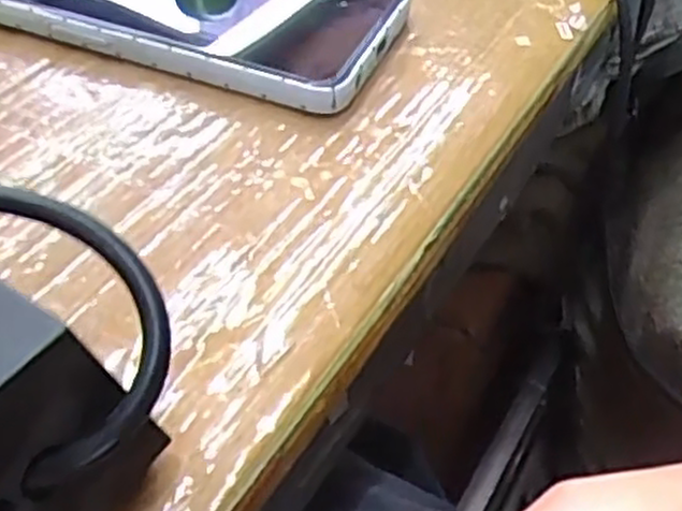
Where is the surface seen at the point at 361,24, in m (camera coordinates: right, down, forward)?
(0.008, -0.089, 0.309)

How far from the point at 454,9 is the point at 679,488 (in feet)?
0.702

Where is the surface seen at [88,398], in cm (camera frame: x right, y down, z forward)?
(-4.9, 2.8, 16.0)

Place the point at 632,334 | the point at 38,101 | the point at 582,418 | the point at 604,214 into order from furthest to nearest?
the point at 582,418 → the point at 604,214 → the point at 632,334 → the point at 38,101

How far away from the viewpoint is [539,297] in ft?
2.739

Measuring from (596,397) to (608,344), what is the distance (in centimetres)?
5.7

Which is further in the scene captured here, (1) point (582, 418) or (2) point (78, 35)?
(1) point (582, 418)

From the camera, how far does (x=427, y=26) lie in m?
0.312

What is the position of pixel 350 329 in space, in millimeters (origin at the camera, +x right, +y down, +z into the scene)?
(3, 20, 220)

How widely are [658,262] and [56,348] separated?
2.014 ft

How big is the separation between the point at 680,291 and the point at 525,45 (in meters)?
0.399

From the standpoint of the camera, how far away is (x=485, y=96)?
0.289 meters

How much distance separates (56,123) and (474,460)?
746 millimetres

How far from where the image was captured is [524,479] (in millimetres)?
1083

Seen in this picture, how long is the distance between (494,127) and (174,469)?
0.158 metres

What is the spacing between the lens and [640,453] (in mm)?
835

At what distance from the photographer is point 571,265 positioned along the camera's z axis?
81.3 centimetres

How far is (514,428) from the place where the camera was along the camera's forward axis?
91.4 cm

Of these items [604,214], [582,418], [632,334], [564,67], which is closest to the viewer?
[564,67]

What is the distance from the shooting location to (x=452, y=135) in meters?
0.272

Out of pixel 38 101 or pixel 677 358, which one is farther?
pixel 677 358

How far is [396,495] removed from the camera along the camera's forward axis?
31.3 centimetres
